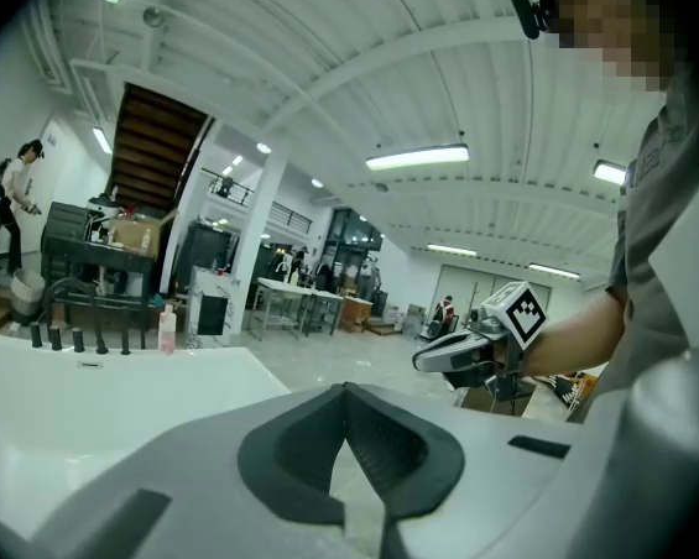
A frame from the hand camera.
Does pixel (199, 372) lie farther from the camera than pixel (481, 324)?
Yes.

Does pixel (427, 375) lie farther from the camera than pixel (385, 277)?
No.

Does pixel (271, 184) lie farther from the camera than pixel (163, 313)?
Yes.

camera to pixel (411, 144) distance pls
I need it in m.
2.00 m.

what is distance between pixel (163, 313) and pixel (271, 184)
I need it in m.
2.27 m.

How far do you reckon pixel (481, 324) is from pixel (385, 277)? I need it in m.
5.38 m.

